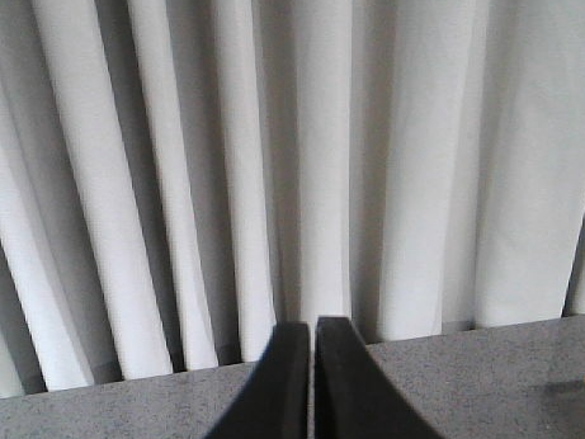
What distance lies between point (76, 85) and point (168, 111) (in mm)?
85

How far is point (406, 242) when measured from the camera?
740 mm

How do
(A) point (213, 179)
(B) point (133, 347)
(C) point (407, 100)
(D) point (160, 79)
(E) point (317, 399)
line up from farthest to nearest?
1. (B) point (133, 347)
2. (A) point (213, 179)
3. (C) point (407, 100)
4. (D) point (160, 79)
5. (E) point (317, 399)

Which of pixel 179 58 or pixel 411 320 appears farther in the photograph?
pixel 411 320

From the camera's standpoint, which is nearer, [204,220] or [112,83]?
[112,83]

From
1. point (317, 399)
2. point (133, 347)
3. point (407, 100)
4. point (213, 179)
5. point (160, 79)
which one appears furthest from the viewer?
point (133, 347)

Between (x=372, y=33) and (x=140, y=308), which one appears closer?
(x=372, y=33)

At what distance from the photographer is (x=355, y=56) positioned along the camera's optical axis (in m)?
0.631

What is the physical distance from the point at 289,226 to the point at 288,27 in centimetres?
23.9

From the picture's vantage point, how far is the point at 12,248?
0.678 meters

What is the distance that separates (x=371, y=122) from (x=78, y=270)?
37.4 cm

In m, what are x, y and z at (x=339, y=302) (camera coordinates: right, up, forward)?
(0.059, -0.104, 0.779)

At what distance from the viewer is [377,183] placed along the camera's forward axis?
721mm

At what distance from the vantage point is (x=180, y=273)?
0.726 m

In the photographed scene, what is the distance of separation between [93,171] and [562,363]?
60.3 centimetres

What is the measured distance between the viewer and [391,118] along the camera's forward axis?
0.665m

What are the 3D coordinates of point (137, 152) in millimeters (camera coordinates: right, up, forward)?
(-164, 71, 668)

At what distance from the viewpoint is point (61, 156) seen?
67.5 cm

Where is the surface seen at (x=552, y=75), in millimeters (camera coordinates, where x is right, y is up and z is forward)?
(276, 153, 646)

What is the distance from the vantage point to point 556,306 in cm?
82.1

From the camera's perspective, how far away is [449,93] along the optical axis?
2.054 feet

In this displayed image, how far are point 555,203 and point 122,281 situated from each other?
0.515 metres

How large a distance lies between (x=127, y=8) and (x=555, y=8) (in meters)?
0.418
